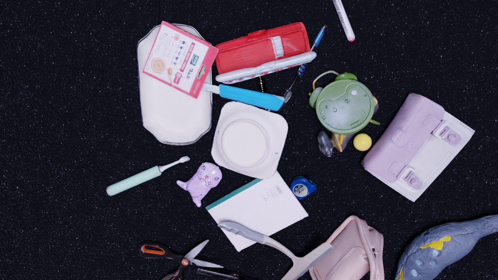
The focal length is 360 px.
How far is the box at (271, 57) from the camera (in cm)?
72.2
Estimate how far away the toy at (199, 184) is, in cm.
85.6
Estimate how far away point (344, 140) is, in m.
0.764
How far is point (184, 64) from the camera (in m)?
0.712
